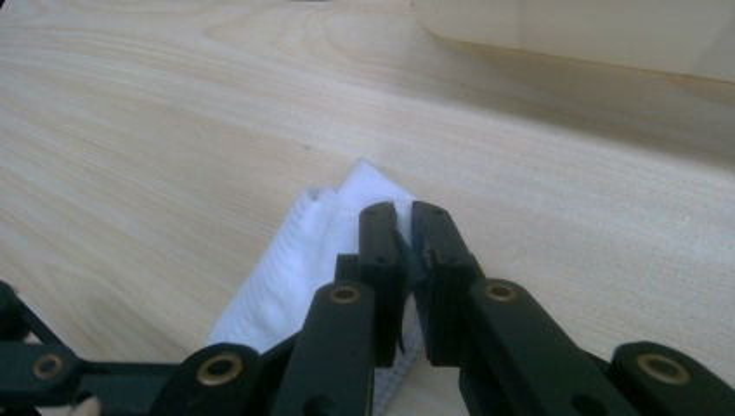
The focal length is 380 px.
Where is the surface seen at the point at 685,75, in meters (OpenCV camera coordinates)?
(0.108, -0.045, 0.126)

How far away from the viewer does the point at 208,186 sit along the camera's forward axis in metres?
0.202

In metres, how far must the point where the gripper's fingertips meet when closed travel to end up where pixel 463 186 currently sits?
0.054

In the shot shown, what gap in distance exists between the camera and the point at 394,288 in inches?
2.89

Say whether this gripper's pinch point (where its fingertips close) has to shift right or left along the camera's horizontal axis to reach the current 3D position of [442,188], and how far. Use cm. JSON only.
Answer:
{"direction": "right", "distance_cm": 2.3}

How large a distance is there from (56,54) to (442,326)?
36.6cm

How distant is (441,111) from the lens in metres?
0.166

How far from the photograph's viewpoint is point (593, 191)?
0.449ft

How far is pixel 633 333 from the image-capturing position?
0.122 metres

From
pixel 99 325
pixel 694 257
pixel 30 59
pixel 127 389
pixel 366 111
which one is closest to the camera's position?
pixel 127 389

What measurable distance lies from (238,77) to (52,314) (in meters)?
0.177

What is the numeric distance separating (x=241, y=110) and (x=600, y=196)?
17.7 centimetres

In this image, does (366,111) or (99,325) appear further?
(99,325)

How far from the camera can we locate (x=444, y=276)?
7.1 centimetres

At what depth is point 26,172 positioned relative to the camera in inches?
10.43

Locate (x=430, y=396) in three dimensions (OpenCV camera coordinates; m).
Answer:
(0.023, 0.068, 0.135)

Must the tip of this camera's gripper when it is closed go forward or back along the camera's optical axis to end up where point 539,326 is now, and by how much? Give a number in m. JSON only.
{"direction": "back", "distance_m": 0.055}

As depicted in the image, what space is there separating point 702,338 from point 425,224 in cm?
10.2

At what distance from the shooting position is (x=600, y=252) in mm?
131

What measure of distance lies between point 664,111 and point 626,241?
0.164 ft

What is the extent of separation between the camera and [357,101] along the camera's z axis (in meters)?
0.183

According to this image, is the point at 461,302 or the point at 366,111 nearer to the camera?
the point at 461,302

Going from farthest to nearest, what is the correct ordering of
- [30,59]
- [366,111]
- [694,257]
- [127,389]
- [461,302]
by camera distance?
[30,59] > [366,111] > [694,257] > [127,389] > [461,302]

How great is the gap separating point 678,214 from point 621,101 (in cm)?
4.6

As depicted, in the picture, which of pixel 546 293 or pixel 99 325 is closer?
pixel 546 293

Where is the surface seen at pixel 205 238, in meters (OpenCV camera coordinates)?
(-0.083, 0.016, 0.194)

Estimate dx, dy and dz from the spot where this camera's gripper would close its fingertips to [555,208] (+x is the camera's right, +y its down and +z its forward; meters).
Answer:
(0.062, -0.006, 0.028)
